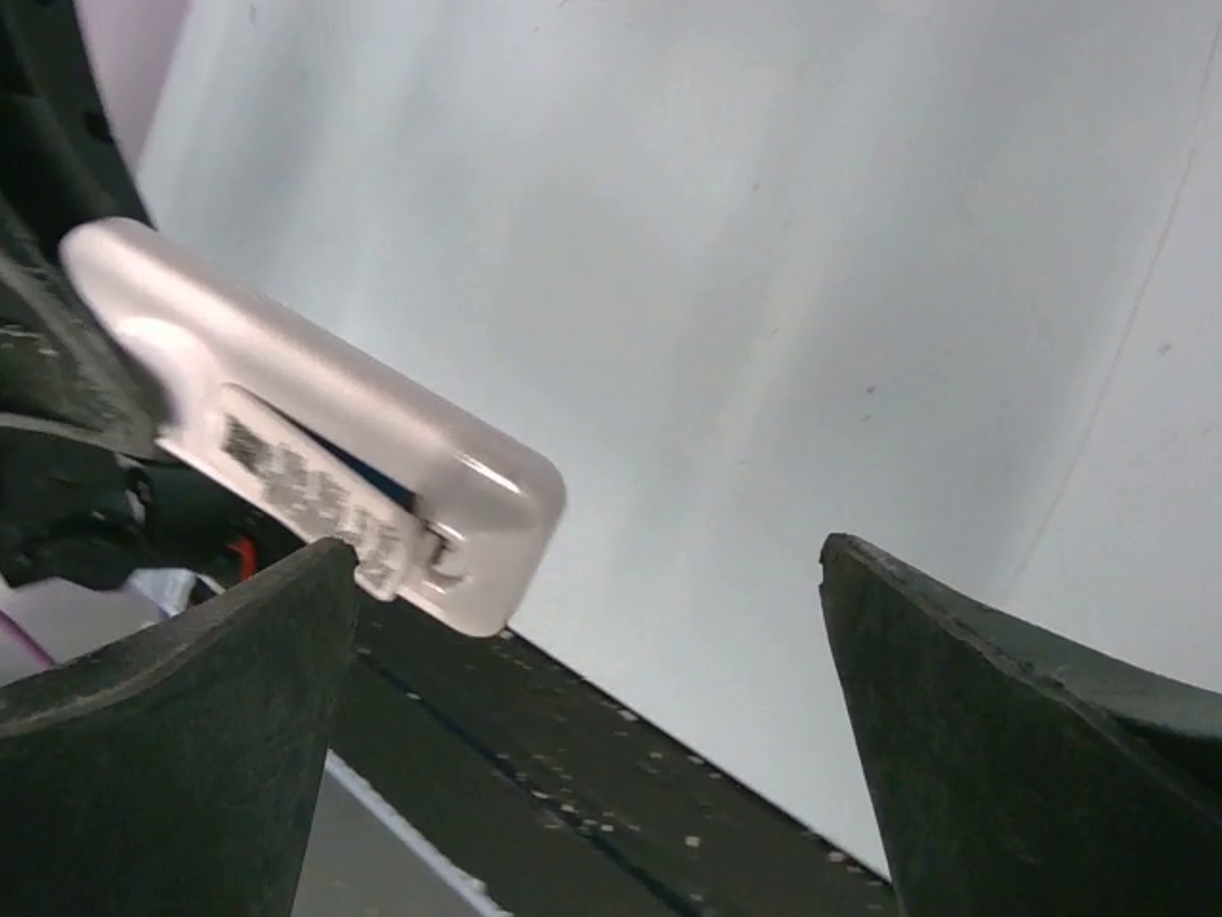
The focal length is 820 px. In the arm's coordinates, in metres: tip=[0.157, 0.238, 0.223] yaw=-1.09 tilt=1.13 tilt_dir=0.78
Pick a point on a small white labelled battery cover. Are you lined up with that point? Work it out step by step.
Small white labelled battery cover: pixel (266, 381)
Where the gripper would land, going straight down: (867, 577)
Error right in the image ≈ -0.071 m
Error up in the image ≈ 0.038 m
Image right, in the arm's axes = (cos(yaw), sin(yaw)) = (cos(-1.09), sin(-1.09)) = (0.462, -0.887)
Image up, in the arm's axes = (-sin(yaw), cos(yaw)) = (0.887, 0.462)
Move = error right × image right + error up × image up = -0.071 × (0.462, -0.887) + 0.038 × (0.887, 0.462) = (0.001, 0.081) m
Target = tip + move = (0.157, 0.238) + (0.001, 0.081) = (0.158, 0.319) m
Distance to move = √(0.001² + 0.081²) = 0.081 m
Lined up (within 0.02 m)? 0.081 ≥ 0.02, so no
